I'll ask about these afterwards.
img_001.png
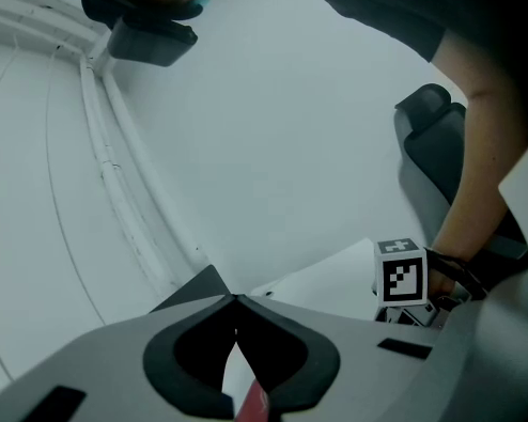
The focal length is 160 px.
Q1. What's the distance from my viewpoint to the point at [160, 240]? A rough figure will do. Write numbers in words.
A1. Five hundred eighty-eight millimetres.

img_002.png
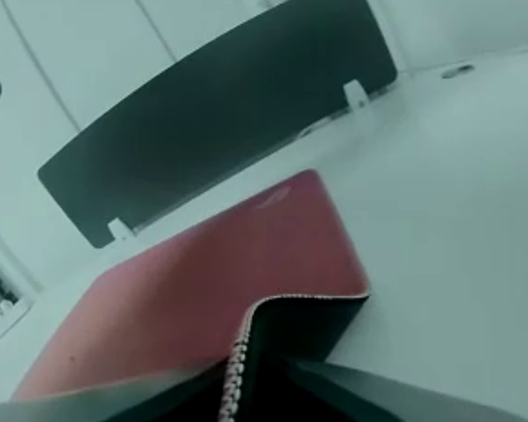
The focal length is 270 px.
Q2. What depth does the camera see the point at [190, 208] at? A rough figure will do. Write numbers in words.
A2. Five hundred twenty-five millimetres.

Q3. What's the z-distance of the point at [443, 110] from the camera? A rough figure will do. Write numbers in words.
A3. Three hundred thirty-three millimetres.

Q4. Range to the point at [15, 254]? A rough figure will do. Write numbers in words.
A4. Six hundred seventy-two millimetres.

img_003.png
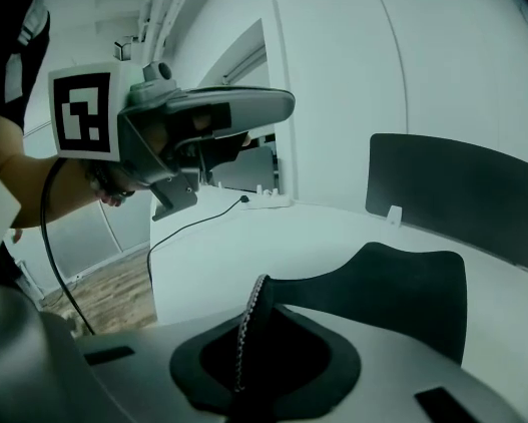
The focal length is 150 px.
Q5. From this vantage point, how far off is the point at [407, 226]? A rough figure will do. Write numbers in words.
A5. Three hundred thirty-four millimetres.

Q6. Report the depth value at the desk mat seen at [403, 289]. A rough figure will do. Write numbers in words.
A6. One hundred sixty-four millimetres.

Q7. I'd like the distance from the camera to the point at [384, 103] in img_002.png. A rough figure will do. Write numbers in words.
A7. Four hundred eighty-one millimetres.

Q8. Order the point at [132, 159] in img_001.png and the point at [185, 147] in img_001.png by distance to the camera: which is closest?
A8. The point at [132, 159] in img_001.png.

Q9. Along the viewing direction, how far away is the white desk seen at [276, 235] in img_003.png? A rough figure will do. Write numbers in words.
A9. Four hundred five millimetres.

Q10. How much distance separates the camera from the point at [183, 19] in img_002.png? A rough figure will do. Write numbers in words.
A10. Five hundred forty millimetres.

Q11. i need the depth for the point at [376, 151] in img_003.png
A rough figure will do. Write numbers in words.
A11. Three hundred forty-eight millimetres.

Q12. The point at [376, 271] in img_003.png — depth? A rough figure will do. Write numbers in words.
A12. Two hundred seventeen millimetres.

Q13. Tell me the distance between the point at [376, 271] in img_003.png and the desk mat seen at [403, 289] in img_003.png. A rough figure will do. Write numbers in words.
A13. Fifty-eight millimetres.

